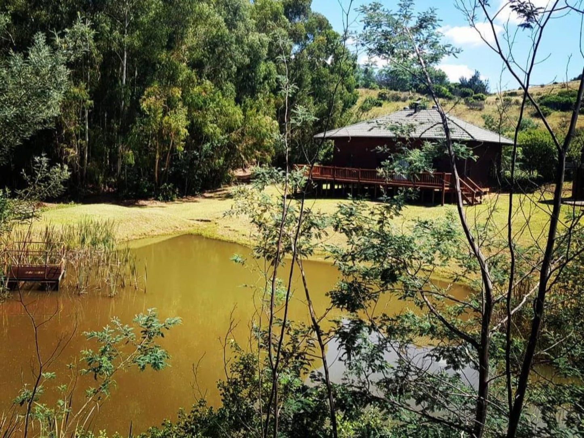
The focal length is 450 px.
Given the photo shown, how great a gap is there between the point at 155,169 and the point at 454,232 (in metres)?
19.8

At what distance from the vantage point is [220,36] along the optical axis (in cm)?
2123

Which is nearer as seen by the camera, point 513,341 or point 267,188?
point 513,341

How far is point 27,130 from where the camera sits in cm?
778

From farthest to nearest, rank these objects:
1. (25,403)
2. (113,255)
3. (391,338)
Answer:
(113,255)
(25,403)
(391,338)

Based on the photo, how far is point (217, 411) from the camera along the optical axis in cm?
501

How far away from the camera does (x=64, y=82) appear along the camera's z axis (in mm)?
9070

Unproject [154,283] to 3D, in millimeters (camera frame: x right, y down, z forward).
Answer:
(-3400, 1581, 11062)

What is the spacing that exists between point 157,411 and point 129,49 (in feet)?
58.9

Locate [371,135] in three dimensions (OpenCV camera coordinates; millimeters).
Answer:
(3625, -3837, 20516)

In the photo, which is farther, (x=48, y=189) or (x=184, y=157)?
(x=184, y=157)

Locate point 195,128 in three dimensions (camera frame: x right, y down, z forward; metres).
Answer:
(-4.76, -4.43, 21.98)

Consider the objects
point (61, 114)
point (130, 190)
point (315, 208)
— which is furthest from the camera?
point (130, 190)

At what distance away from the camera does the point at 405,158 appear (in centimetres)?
324

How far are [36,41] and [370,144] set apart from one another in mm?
15017

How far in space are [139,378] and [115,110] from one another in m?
17.8

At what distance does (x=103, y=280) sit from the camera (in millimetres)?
9867

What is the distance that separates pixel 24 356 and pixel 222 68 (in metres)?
18.7

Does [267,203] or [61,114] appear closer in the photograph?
[267,203]

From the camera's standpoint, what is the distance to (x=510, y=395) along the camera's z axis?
189 cm

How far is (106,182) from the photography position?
74.3 ft

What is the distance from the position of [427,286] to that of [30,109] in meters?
6.91

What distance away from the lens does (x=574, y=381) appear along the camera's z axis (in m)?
5.31
